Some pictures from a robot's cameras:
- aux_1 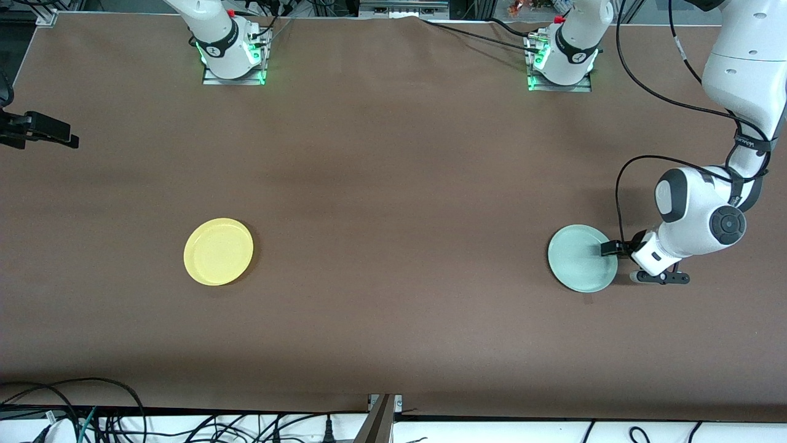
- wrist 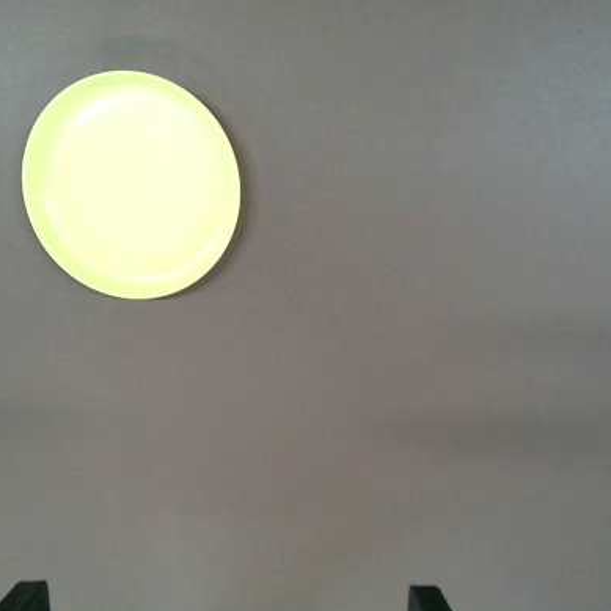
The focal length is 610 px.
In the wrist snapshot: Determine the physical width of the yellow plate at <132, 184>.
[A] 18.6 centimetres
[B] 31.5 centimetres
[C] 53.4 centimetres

A

